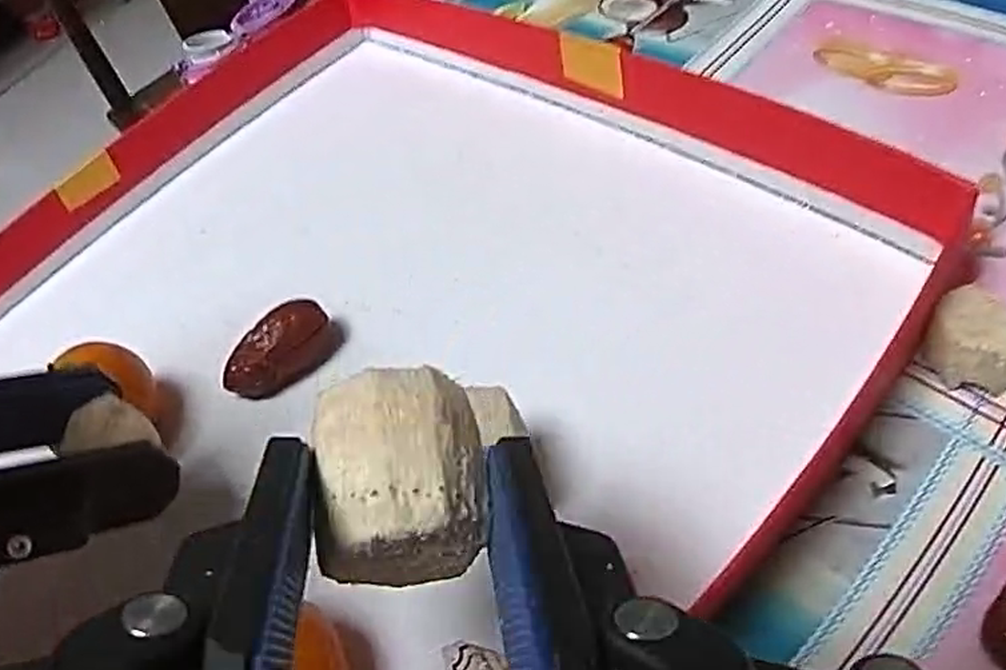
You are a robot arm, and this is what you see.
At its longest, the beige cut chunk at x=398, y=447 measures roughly 1.3 in.
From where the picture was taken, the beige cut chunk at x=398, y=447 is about 4.4 in away.
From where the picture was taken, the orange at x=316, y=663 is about 5.4 in away.
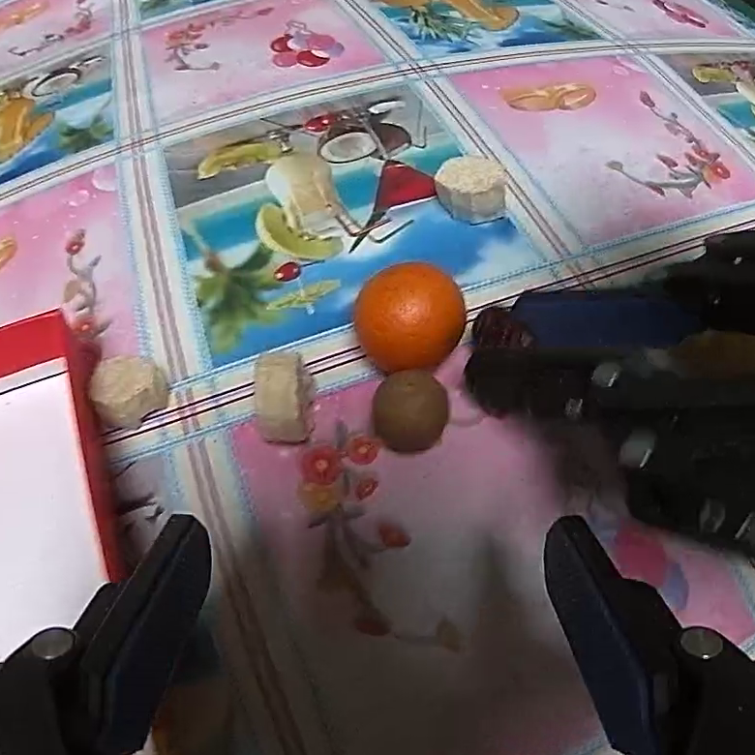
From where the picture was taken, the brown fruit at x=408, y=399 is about 6.4 in away.
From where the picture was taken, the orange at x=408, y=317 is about 6.5 in away.
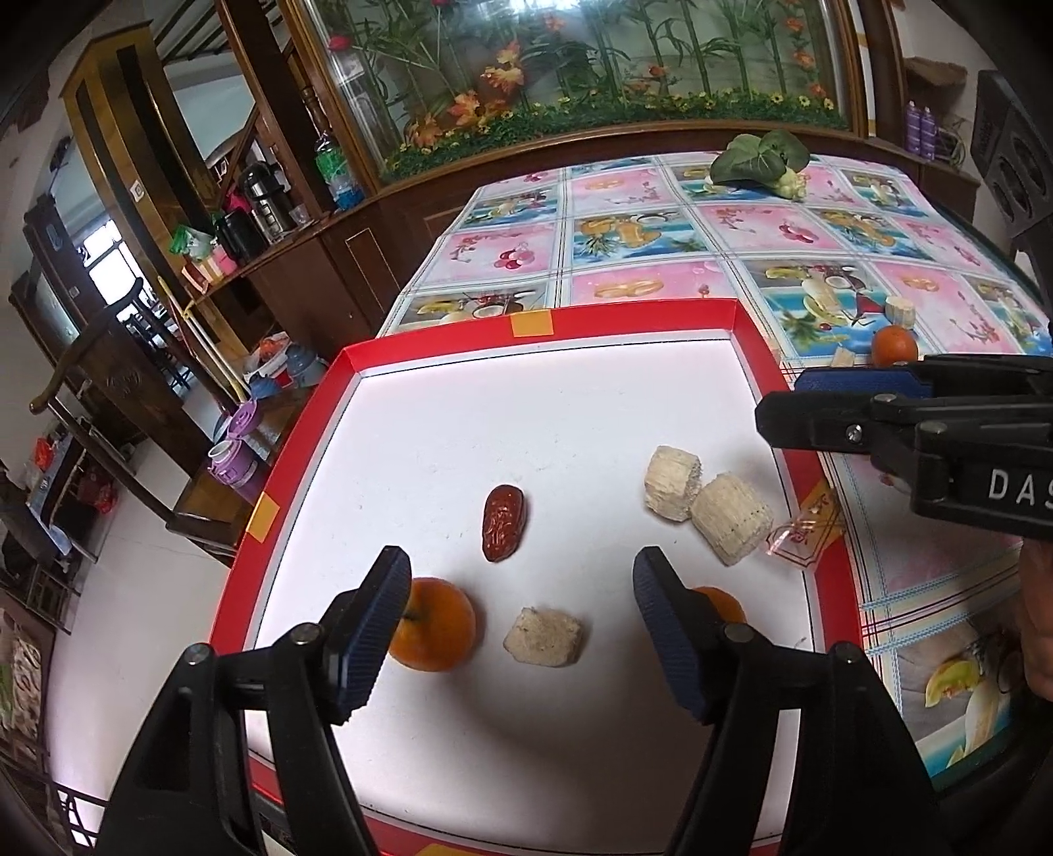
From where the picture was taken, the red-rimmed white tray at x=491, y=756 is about 4.4 in away.
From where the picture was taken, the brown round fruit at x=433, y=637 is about 4.8 in away.
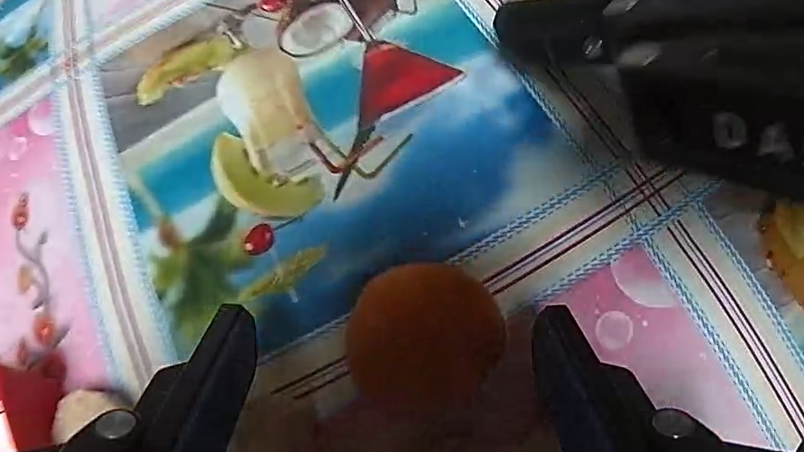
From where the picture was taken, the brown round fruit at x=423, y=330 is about 4.1 in away.
